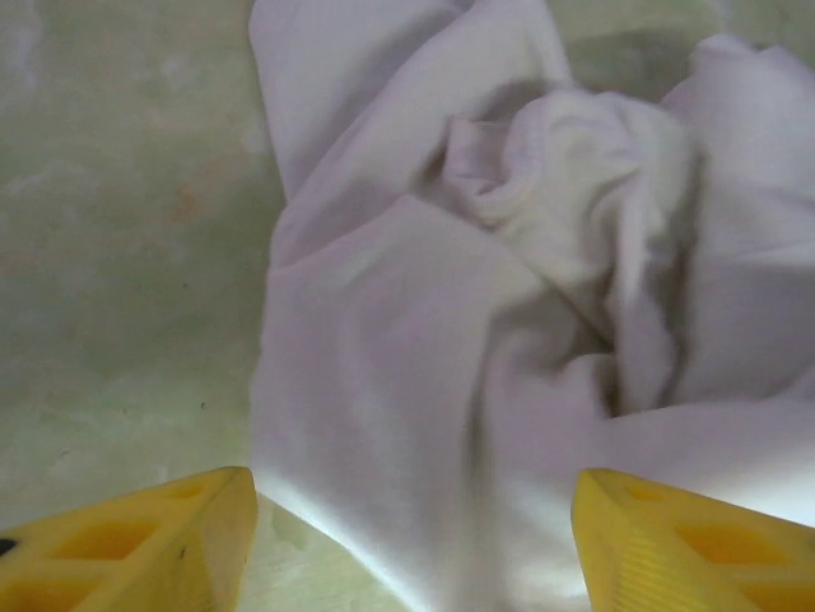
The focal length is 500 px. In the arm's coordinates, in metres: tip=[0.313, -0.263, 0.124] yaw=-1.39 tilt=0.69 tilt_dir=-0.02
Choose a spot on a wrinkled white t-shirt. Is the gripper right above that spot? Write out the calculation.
Wrinkled white t-shirt: pixel (510, 255)
Spot straight below the gripper: (387, 438)
Offset right in the picture ≈ 0.039 m
Offset up in the picture ≈ 0.056 m
Picture right, in the arm's axes = (cos(yaw), sin(yaw)) = (cos(-1.39), sin(-1.39)) = (0.180, -0.984)
Picture up, in the arm's axes = (-sin(yaw), cos(yaw)) = (0.984, 0.180)
Move = offset right × picture right + offset up × picture up = 0.039 × (0.180, -0.984) + 0.056 × (0.984, 0.180) = (0.062, -0.028) m
Target = tip + move = (0.313, -0.263) + (0.062, -0.028) = (0.375, -0.291) m
Length of the move = √(0.062² + (-0.028)²) = 0.068 m
Lined up (within 0.02 m)? 0.068 ≥ 0.02, so no
